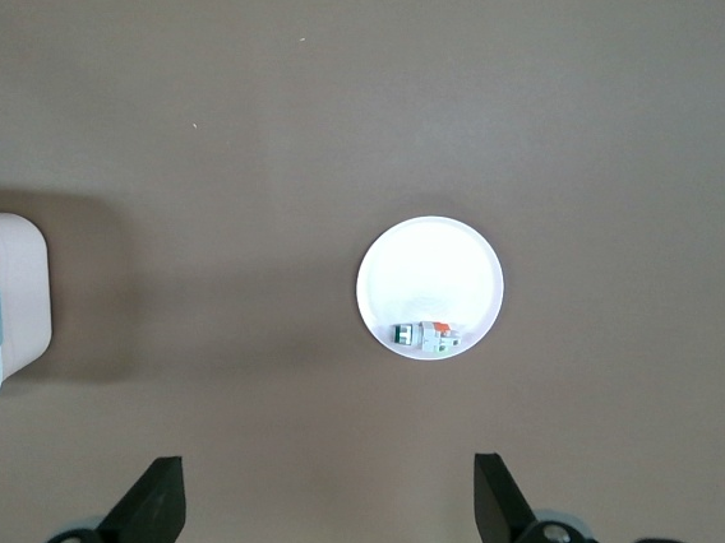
Q1. How far does the camera sit from point column 617, row 156? Tell me briefly.
A1. Its depth is about 611 mm.

Q2. What distance separates point column 594, row 297 from the camera? Tell me briefly.
A2. The camera is 639 mm from point column 594, row 297.

Q3. What's the depth of point column 539, row 168 in this frame? Tell me briefly.
A3. That's 615 mm.

Q4. Say the depth of the plate at column 429, row 278. Tell me briefly.
A4. Approximately 635 mm.

